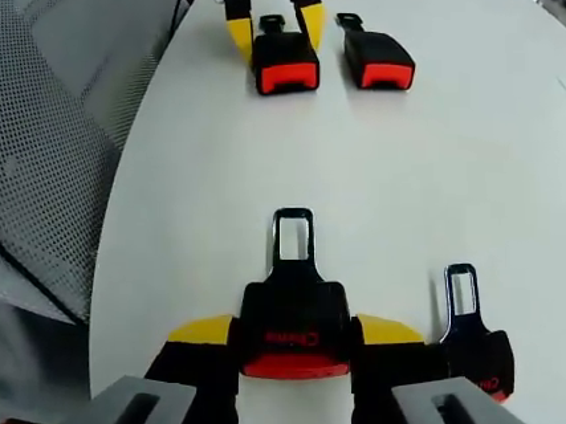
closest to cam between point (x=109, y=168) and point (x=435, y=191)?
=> Point (x=435, y=191).
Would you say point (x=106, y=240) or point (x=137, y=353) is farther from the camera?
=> Point (x=106, y=240).
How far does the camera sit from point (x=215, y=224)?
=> ~16.4 centimeters.
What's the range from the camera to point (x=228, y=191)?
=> ~17.5 centimeters.
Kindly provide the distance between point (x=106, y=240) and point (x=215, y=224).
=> ~7.7 centimeters.
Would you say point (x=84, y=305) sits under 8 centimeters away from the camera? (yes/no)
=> No.
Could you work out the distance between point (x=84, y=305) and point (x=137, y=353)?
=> ~5.2 centimeters.
